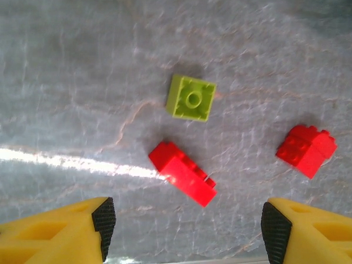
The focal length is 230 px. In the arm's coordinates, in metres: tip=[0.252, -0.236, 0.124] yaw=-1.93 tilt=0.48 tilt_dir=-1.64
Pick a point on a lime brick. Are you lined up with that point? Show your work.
Lime brick: pixel (191, 97)
Where the gripper would land: (127, 127)
Offset right in the picture ~ 0.051 m
Offset up in the picture ~ 0.022 m
Picture right, in the arm's axes = (cos(yaw), sin(yaw)) = (cos(-1.93), sin(-1.93)) = (-0.352, -0.936)
Picture up, in the arm's axes = (-sin(yaw), cos(yaw)) = (0.936, -0.352)
Move = offset right * picture right + offset up * picture up = 0.051 * (-0.352, -0.936) + 0.022 * (0.936, -0.352) = (0.003, -0.055) m
New position = tip + move = (0.252, -0.236) + (0.003, -0.055) = (0.255, -0.291) m
Length of the move = sqrt(0.003**2 + (-0.055)**2) = 0.055 m
Lined up (within 0.02 m)? 0.055 >= 0.02, so no
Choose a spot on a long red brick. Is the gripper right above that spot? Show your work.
Long red brick: pixel (181, 173)
Where the gripper would land: (127, 127)
Offset right in the picture ~ 0.033 m
Offset up in the picture ~ -0.037 m
Picture right, in the arm's axes = (cos(yaw), sin(yaw)) = (cos(-1.93), sin(-1.93)) = (-0.352, -0.936)
Picture up, in the arm's axes = (-sin(yaw), cos(yaw)) = (0.936, -0.352)
Move = offset right * picture right + offset up * picture up = 0.033 * (-0.352, -0.936) + (-0.037) * (0.936, -0.352) = (-0.046, -0.018) m
New position = tip + move = (0.252, -0.236) + (-0.046, -0.018) = (0.206, -0.254) m
Length of the move = sqrt((-0.046)**2 + (-0.018)**2) = 0.049 m
Lined up (within 0.02 m)? 0.049 >= 0.02, so no
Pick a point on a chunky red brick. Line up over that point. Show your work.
Chunky red brick: pixel (305, 150)
Where the gripper would land: (127, 127)
Offset right in the picture ~ 0.181 m
Offset up in the picture ~ -0.047 m
Picture right, in the arm's axes = (cos(yaw), sin(yaw)) = (cos(-1.93), sin(-1.93)) = (-0.352, -0.936)
Picture up, in the arm's axes = (-sin(yaw), cos(yaw)) = (0.936, -0.352)
Move = offset right * picture right + offset up * picture up = 0.181 * (-0.352, -0.936) + (-0.047) * (0.936, -0.352) = (-0.108, -0.153) m
New position = tip + move = (0.252, -0.236) + (-0.108, -0.153) = (0.144, -0.389) m
Length of the move = sqrt((-0.108)**2 + (-0.153)**2) = 0.187 m
Lined up before moving (within 0.02 m)? 0.187 >= 0.02, so no
